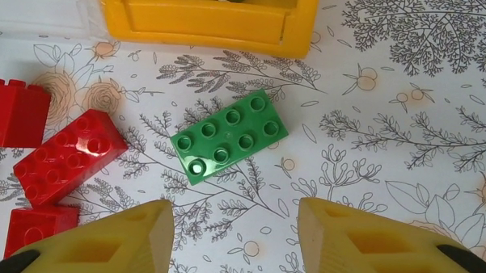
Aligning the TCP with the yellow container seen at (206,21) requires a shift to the left.
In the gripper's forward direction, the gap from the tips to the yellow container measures 107 millimetres.
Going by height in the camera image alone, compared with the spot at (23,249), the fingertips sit higher.
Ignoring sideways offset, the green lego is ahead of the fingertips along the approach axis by 85 millimetres.
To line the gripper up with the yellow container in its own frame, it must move 34 millimetres up.
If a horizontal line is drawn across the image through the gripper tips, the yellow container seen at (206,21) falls above it.
